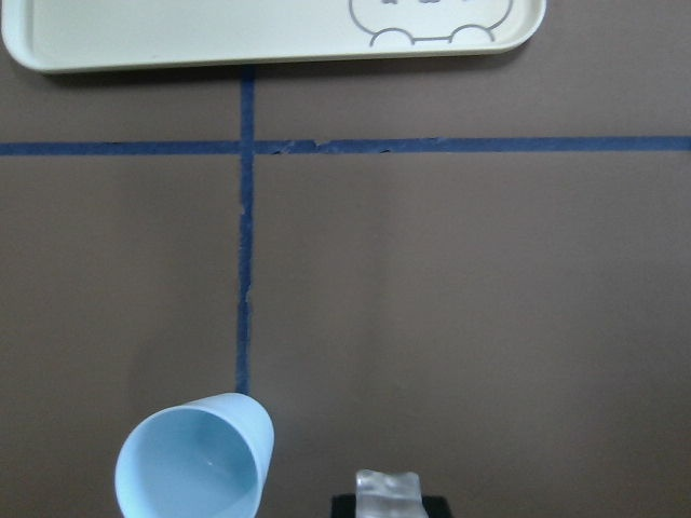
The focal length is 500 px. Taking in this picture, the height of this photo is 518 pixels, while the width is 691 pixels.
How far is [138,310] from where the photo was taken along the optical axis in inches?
13.69

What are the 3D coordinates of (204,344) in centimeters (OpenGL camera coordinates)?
(-9.8, -6.0, -34.4)

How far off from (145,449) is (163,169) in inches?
7.26

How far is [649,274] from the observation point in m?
0.329

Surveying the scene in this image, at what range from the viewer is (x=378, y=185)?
0.342m

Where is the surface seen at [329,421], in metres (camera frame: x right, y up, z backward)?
(-0.011, -0.111, -0.336)

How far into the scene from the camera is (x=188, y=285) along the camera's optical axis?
0.346m

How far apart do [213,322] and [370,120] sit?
177 mm

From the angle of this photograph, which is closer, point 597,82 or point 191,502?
point 191,502

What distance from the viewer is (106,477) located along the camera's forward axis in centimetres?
34.3

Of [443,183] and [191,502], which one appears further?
[443,183]

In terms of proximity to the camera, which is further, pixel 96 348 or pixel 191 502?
pixel 96 348

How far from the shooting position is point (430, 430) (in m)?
0.332

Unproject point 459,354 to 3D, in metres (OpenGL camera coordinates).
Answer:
(0.075, -0.065, -0.334)

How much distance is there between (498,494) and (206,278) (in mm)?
243

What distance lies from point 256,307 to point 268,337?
2.2 centimetres

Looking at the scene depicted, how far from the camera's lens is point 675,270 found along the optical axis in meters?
0.329

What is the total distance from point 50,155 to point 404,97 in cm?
25.5

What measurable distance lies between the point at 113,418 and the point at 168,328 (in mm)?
73

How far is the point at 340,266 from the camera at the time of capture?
34.1cm

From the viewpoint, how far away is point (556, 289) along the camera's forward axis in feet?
1.091
